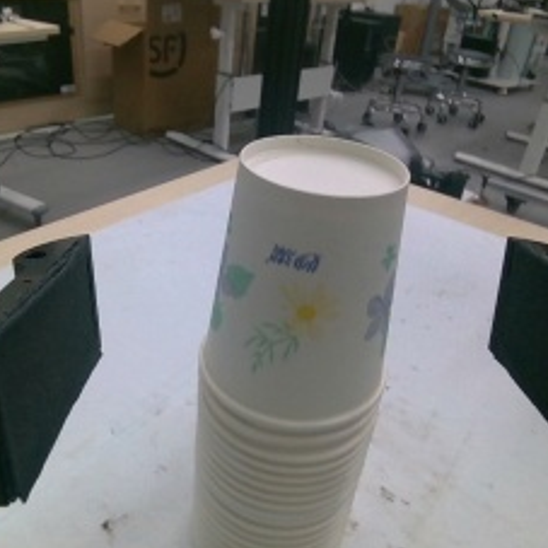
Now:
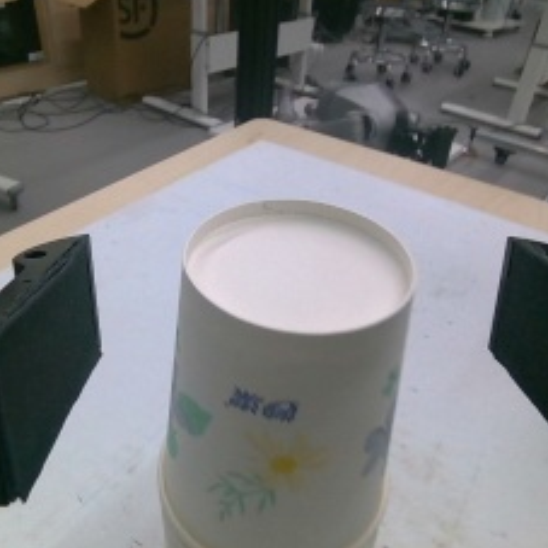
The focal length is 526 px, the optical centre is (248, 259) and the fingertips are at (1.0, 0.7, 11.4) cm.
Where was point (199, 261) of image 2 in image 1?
[252, 165]
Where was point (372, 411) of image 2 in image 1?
[374, 278]
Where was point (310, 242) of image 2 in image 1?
[331, 167]
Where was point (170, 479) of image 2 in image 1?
[210, 354]
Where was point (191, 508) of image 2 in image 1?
[229, 369]
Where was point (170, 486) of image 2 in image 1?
[210, 360]
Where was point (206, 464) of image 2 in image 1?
[245, 322]
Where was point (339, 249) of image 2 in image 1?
[353, 172]
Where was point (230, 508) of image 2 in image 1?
[262, 358]
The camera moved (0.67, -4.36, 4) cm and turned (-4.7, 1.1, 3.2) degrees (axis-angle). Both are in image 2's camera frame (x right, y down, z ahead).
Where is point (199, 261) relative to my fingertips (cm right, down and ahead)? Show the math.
Match in image 1: (252, 165)
Lens distortion: small
With the camera's turn undone = (252, 165) rotated by (4.7, -1.1, -3.2) degrees = (235, 120)
Parallax in y = 120 - 261 = -141 px
Pixels from centre = 120 - 259 = -139 px
Depth = (focal length × move down - pixels from centre × move ahead) / parallax = (526 × (-4.36) - (-139) × 4) / (-141) = (-2293.36 - (-556)) / (-141) = -1737.36 / (-141) = 12.3 cm
Right of the camera = (x - centre x) × depth / focal length = (199 - 248) × 12.3 / 526 = -1.1 cm
Down from the camera = (y - centre y) × depth / focal length = (261 - 259) × 12.3 / 526 = 0.0 cm
From the fingertips = (right, down, depth) - fingertips = (-1.1, 0.0, 12.3) - (1.0, 0.7, 11.4) = (-2.1, -0.7, 0.9) cm
Would the fingertips close on that exact spot? maybe
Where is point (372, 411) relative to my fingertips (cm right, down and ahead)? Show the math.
Match in image 1: (374, 278)
Lens distortion: small
With the camera's turn undone = (374, 278) rotated by (4.7, -1.1, -3.2) degrees = (363, 228)
Parallax in y = 228 - 411 = -183 px
Pixels from centre = 228 - 259 = -31 px
Depth = (focal length × move down - pixels from centre × move ahead) / parallax = (526 × (-4.36) - (-31) × 4) / (-183) = (-2293.36 - (-124)) / (-183) = -2169.36 / (-183) = 11.9 cm
Right of the camera = (x - centre x) × depth / focal length = (372 - 248) × 11.9 / 526 = 2.8 cm
Down from the camera = (y - centre y) × depth / focal length = (411 - 259) × 11.9 / 526 = 3.4 cm
From the fingertips = (right, down, depth) - fingertips = (2.8, 3.4, 11.9) - (1.0, 0.7, 11.4) = (1.8, 2.7, 0.5) cm
Would the fingertips close on that exact spot? no
